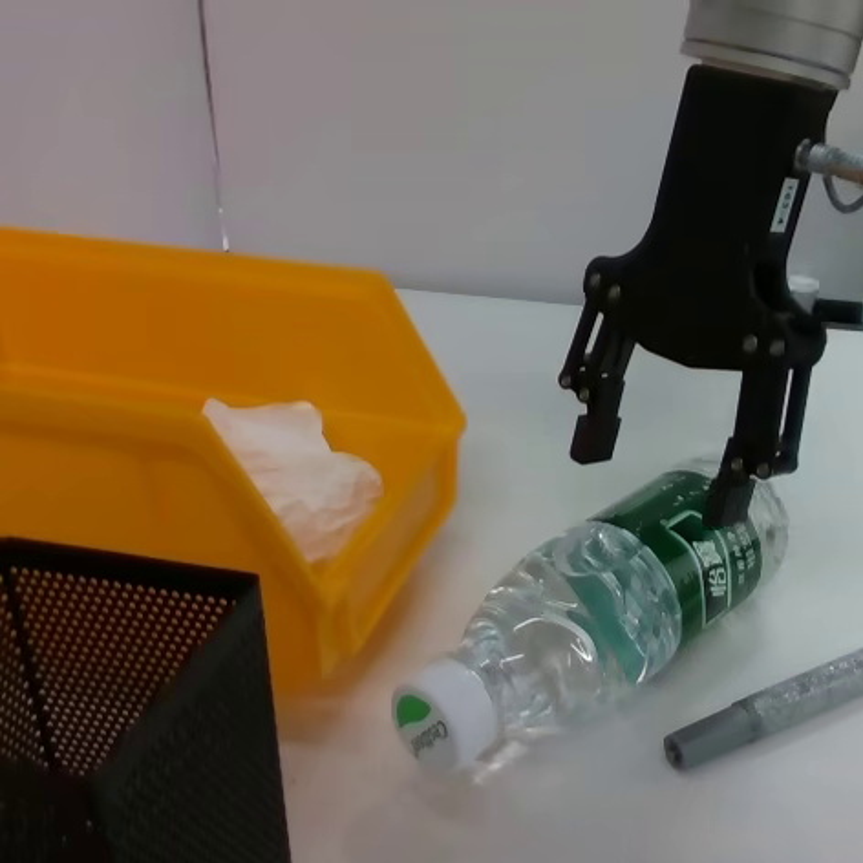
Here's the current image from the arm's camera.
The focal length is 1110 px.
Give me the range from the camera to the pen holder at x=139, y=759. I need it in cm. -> 22.6 centimetres
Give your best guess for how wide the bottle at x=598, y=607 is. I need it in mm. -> 58 millimetres
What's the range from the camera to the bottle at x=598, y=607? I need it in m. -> 0.371 metres
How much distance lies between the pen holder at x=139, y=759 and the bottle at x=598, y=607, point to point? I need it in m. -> 0.174 metres
